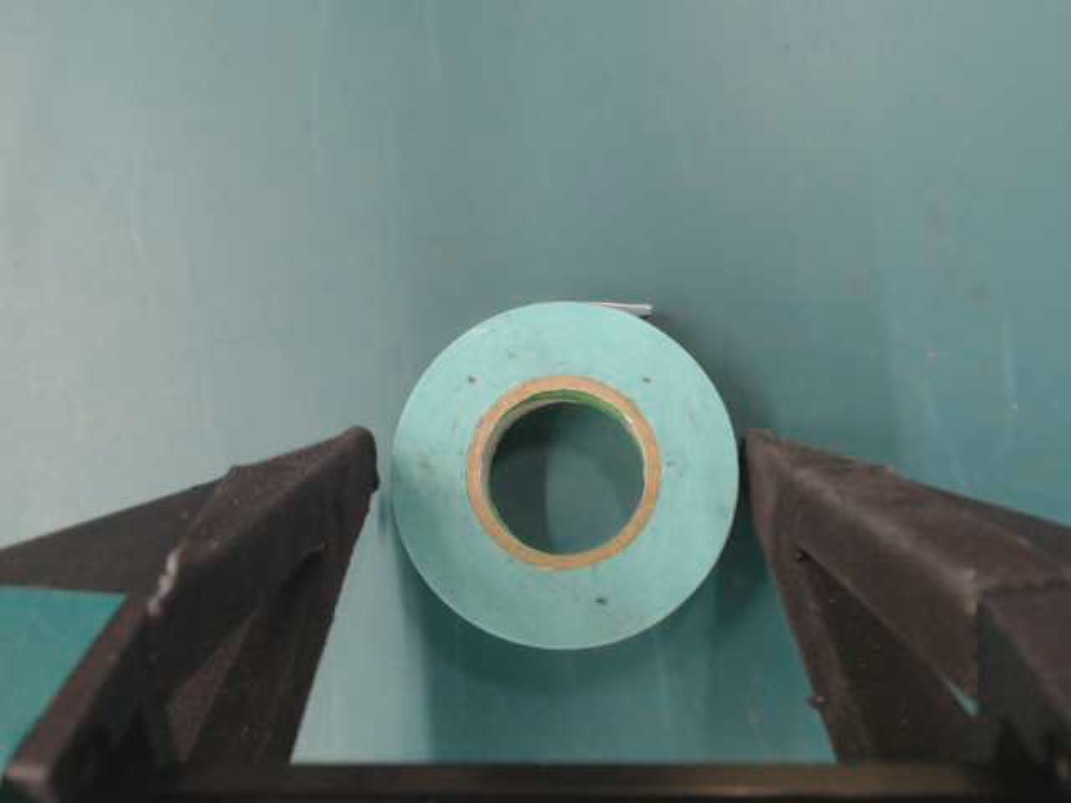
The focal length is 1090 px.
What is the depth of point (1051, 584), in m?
0.090
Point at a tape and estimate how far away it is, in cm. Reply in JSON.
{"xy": [541, 355], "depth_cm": 17.0}
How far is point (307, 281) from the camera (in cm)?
18.6
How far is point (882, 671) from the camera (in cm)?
12.2
